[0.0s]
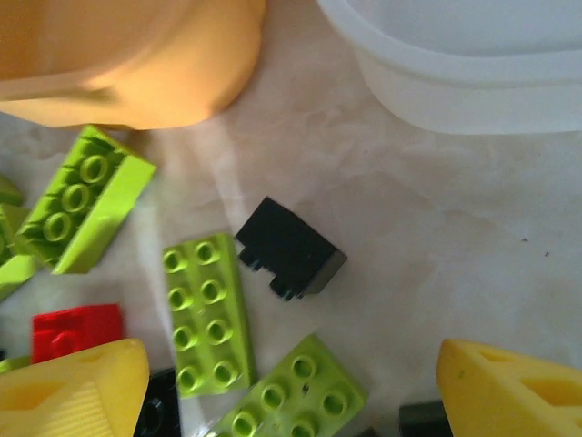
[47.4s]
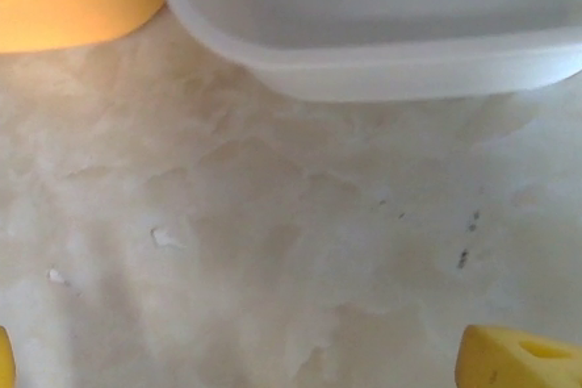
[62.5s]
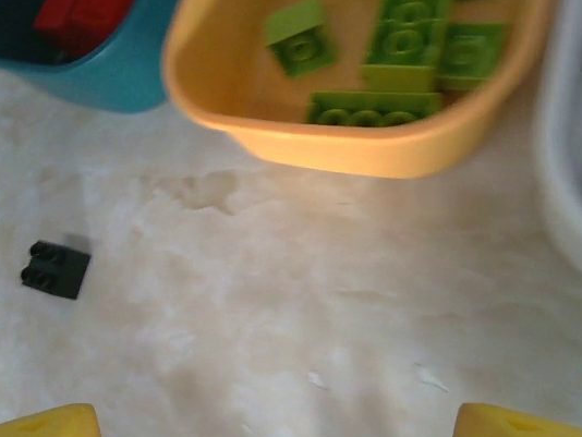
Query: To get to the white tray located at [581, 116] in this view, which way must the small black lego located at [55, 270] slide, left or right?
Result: right
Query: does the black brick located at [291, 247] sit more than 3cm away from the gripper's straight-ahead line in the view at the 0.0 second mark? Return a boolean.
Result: false
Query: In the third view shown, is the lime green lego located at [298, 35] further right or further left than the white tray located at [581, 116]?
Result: left
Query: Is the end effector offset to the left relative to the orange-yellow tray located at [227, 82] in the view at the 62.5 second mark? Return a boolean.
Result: false
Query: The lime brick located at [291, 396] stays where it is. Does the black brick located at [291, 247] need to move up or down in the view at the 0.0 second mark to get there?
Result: down
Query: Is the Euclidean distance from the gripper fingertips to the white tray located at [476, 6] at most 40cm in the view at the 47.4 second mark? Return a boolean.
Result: true
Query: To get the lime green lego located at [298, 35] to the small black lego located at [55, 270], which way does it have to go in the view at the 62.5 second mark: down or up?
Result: down
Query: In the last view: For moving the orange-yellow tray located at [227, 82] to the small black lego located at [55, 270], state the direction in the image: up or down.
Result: down
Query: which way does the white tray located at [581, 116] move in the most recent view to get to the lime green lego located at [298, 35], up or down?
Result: up
